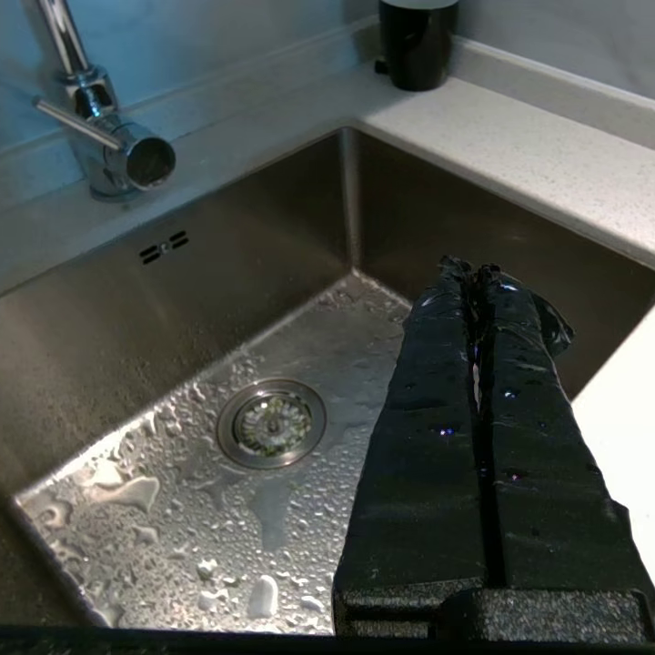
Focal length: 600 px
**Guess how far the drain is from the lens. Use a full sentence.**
Seen from the camera, the drain lies at a depth of 62.7 cm.

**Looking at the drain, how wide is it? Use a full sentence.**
The width of the drain is 11.3 cm.

